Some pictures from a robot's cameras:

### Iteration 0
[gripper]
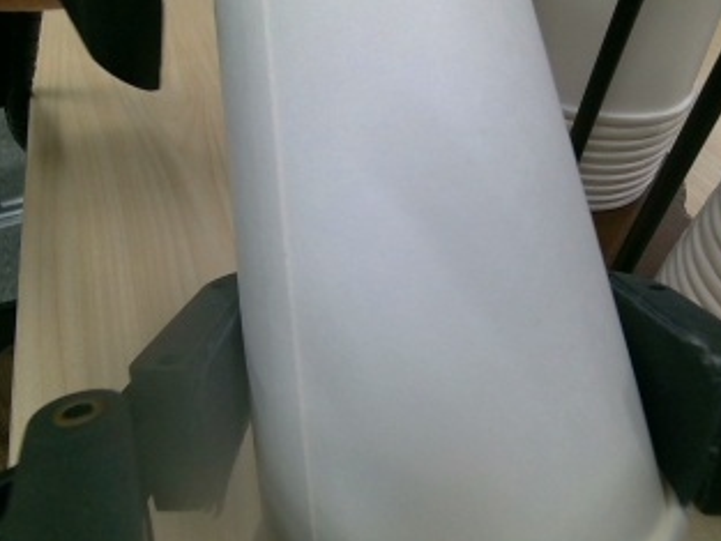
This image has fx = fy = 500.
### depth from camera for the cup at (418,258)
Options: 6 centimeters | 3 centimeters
6 centimeters

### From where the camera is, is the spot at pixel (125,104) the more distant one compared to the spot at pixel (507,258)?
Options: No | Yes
Yes


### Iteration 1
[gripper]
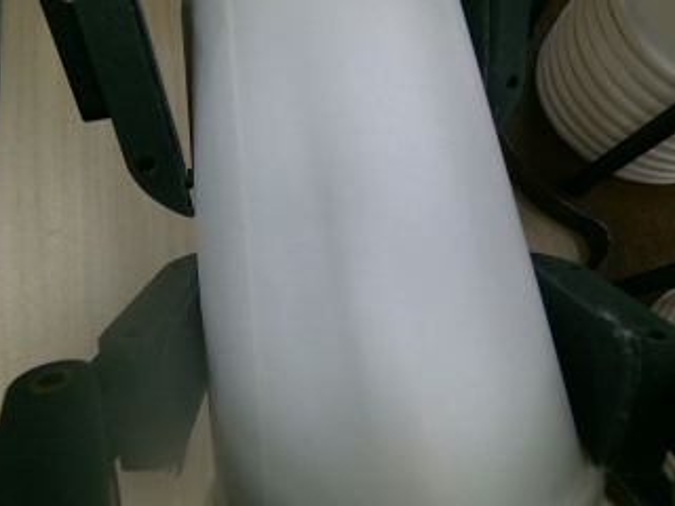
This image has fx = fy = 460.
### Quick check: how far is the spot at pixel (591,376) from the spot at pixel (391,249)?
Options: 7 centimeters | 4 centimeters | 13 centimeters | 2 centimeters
4 centimeters

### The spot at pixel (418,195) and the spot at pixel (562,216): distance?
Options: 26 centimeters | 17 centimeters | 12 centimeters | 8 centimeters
12 centimeters

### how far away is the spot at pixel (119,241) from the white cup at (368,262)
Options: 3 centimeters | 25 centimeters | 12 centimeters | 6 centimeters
12 centimeters

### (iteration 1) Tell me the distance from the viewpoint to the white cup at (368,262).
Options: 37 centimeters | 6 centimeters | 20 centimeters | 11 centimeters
6 centimeters


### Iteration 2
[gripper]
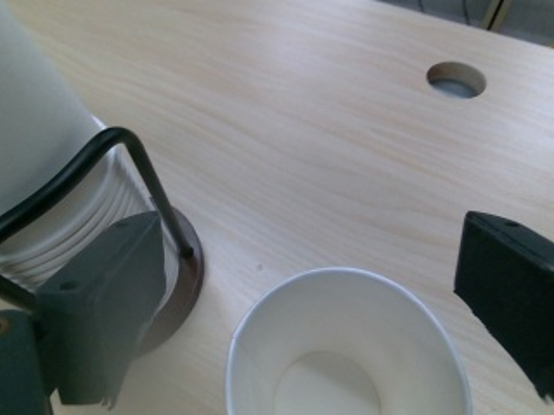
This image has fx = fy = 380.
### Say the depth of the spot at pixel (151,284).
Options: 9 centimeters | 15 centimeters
9 centimeters

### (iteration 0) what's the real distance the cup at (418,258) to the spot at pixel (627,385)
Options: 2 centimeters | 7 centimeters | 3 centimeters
3 centimeters

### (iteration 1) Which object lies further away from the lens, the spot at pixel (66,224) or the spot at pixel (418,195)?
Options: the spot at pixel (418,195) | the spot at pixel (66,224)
the spot at pixel (66,224)

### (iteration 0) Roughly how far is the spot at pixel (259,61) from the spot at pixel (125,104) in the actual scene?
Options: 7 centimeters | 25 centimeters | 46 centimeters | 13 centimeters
25 centimeters

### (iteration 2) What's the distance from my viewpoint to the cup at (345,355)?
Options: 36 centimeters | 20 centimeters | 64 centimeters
20 centimeters

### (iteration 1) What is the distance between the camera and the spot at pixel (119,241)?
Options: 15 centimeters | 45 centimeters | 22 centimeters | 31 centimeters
15 centimeters

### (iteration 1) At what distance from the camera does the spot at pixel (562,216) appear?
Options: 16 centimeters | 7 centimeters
16 centimeters

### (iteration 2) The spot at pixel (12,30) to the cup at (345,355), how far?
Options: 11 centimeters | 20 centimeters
20 centimeters

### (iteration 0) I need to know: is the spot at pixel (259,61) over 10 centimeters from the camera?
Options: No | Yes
No

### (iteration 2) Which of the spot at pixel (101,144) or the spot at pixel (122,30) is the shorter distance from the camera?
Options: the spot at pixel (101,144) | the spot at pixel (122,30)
the spot at pixel (101,144)

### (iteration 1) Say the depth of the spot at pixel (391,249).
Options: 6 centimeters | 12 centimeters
6 centimeters

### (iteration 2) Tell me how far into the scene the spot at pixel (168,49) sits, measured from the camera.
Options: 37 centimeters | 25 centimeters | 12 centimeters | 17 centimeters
37 centimeters

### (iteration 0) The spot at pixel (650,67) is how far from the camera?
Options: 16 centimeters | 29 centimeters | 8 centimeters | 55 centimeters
16 centimeters

